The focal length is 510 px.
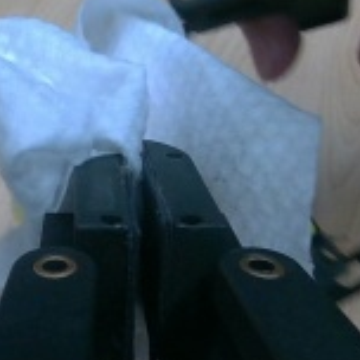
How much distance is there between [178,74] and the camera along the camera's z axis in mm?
130

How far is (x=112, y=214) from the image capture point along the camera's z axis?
82 millimetres

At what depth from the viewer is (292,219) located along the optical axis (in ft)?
0.401

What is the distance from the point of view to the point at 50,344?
5.7 centimetres

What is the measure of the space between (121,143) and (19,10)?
27.8cm

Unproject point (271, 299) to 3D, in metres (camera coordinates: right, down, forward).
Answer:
(0.011, 0.015, 0.067)

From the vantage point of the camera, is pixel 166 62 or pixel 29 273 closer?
pixel 29 273

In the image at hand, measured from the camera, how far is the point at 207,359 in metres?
0.080

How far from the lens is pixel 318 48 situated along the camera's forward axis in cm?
32.9

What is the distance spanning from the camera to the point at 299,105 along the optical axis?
0.300 meters

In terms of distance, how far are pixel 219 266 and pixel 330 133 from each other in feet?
0.756

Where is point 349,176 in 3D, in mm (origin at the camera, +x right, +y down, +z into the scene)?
(82, -2, 275)

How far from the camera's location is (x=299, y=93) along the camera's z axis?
0.306 meters

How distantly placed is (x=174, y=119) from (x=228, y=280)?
68 millimetres

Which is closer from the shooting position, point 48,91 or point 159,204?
point 159,204

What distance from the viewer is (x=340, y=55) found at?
0.326m

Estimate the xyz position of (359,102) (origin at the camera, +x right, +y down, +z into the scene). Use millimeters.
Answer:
(95, -42, 304)

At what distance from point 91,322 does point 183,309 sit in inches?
0.85

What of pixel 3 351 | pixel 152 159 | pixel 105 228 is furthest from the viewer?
pixel 152 159

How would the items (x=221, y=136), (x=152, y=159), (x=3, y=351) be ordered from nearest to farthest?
(x=3, y=351) < (x=152, y=159) < (x=221, y=136)

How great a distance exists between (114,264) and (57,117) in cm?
3.8

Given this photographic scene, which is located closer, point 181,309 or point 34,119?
point 181,309
